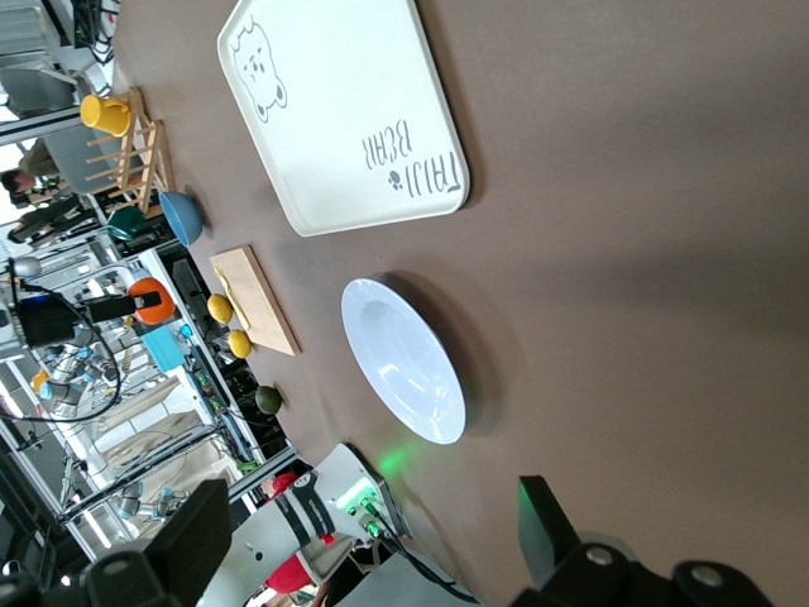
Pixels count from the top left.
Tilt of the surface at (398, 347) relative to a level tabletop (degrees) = 7°
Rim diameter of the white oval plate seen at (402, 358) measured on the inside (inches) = 8 inches
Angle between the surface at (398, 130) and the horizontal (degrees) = 0°
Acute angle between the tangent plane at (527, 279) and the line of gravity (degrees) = 90°
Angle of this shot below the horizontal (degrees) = 28°
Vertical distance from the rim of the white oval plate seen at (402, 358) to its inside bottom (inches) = 1 inch
